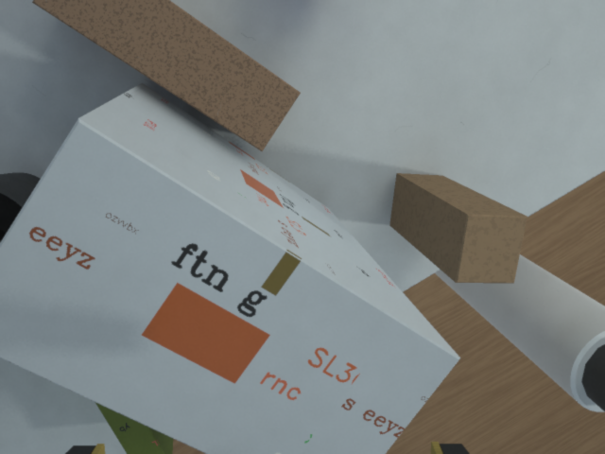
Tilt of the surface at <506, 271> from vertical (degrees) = 90
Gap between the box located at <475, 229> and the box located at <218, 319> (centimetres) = 5
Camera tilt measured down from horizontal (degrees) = 70
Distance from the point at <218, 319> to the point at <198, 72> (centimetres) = 19
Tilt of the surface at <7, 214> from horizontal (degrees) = 0
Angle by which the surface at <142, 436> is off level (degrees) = 0
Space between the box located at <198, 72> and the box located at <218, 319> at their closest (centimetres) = 1
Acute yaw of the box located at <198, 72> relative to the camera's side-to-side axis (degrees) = 35
